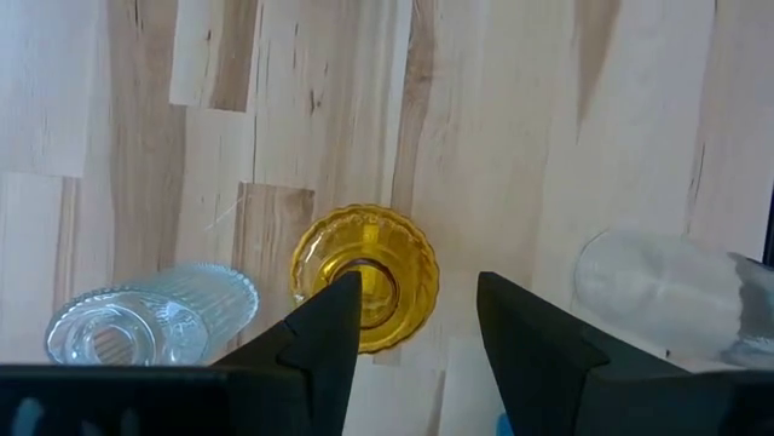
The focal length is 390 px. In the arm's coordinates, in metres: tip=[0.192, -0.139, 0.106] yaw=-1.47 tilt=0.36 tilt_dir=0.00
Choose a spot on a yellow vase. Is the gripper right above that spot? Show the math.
Yellow vase: at (364, 240)
Going straight down, the gripper lands at: (415, 275)
Error right in the image ≈ -0.019 m
Error up in the image ≈ 0.013 m
Image right, in the arm's axes = (cos(yaw), sin(yaw)) = (cos(-1.47), sin(-1.47)) = (0.101, -0.995)
Image up, in the arm's axes = (-sin(yaw), cos(yaw)) = (0.995, 0.101)
Move = error right × image right + error up × image up = -0.019 × (0.101, -0.995) + 0.013 × (0.995, 0.101) = (0.011, 0.020) m
New position = tip + move = (0.192, -0.139) + (0.011, 0.020) = (0.203, -0.119) m
Length of the move = √(0.011² + 0.020²) = 0.023 m
Lined up (within 0.02 m)? 0.023 ≥ 0.02, so no
